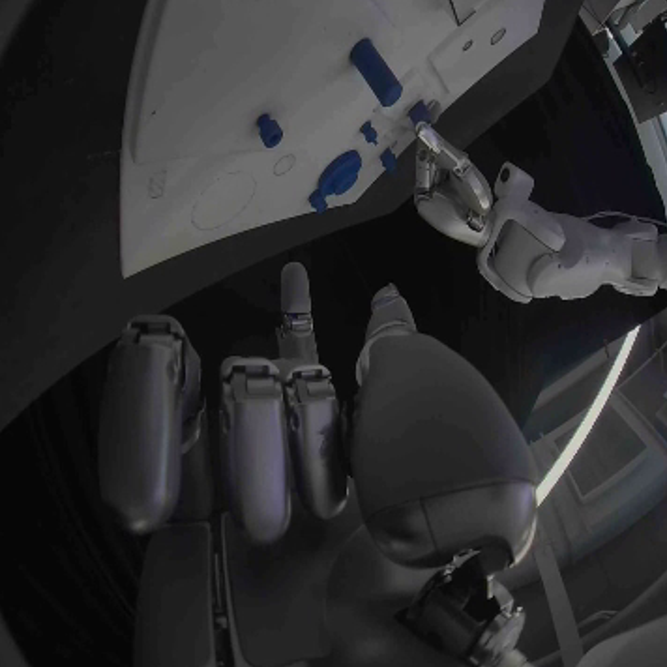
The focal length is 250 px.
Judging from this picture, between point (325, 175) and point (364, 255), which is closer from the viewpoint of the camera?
point (325, 175)

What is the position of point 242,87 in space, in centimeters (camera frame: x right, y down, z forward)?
(-5.0, -10.4, 10.5)

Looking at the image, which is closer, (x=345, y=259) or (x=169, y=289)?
(x=169, y=289)

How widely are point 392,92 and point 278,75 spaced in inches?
2.70

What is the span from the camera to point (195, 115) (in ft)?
0.329

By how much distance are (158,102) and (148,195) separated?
0.230 feet

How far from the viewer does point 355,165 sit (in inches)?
11.15

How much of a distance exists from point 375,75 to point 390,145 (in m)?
0.230

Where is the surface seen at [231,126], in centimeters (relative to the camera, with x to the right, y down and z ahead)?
(-6.2, -9.8, 12.4)

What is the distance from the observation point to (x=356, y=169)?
29.2 centimetres

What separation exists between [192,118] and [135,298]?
0.197 meters

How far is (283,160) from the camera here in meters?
0.208

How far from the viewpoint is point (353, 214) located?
1.765ft

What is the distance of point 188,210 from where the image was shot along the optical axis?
17.5cm

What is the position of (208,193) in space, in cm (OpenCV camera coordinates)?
(-10.1, -8.9, 17.8)

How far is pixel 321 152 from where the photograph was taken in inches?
9.35

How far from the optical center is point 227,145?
0.135m

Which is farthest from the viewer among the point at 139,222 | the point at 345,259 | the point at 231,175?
the point at 345,259

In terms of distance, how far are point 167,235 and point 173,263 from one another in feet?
0.201

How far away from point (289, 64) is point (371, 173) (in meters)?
0.304

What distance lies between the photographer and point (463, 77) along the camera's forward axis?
0.235 meters

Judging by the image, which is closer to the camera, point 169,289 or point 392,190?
point 169,289

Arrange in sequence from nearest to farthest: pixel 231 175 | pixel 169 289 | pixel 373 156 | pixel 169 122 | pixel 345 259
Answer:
pixel 169 122
pixel 231 175
pixel 169 289
pixel 373 156
pixel 345 259
